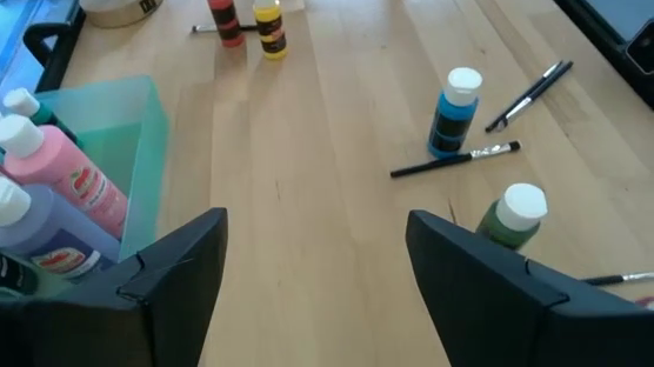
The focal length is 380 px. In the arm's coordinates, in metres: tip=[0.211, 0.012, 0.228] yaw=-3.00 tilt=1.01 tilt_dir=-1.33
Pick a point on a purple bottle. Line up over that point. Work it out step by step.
Purple bottle: pixel (38, 227)
Spot straight below the gripper: (341, 366)
Gap right in the image ≈ -0.195 m
Gap up in the image ≈ 0.067 m
Image right, in the arm's axes = (cos(yaw), sin(yaw)) = (cos(-3.00), sin(-3.00)) = (-0.990, -0.141)
Image up, in the arm's axes = (-sin(yaw), cos(yaw)) = (0.141, -0.990)
Move = gap right · image right + gap up · image up = -0.195 · (-0.990, -0.141) + 0.067 · (0.141, -0.990) = (0.202, -0.039) m
New position = tip + move = (0.211, 0.012) + (0.202, -0.039) = (0.413, -0.027) m
Length of the move = √(0.202² + (-0.039)²) = 0.206 m
Lined up before the move (within 0.02 m)? 0.206 ≥ 0.02, so no
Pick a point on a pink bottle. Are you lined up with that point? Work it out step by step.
Pink bottle: pixel (44, 160)
Spot straight below the gripper: (341, 366)
Gap right in the image ≈ -0.213 m
Gap up in the image ≈ 0.124 m
Image right, in the arm's axes = (cos(yaw), sin(yaw)) = (cos(-3.00), sin(-3.00)) = (-0.990, -0.141)
Image up, in the arm's axes = (-sin(yaw), cos(yaw)) = (0.141, -0.990)
Move = gap right · image right + gap up · image up = -0.213 · (-0.990, -0.141) + 0.124 · (0.141, -0.990) = (0.228, -0.093) m
New position = tip + move = (0.211, 0.012) + (0.228, -0.093) = (0.439, -0.081) m
Length of the move = √(0.228² + (-0.093)²) = 0.246 m
Lined up (within 0.02 m)? 0.246 ≥ 0.02, so no
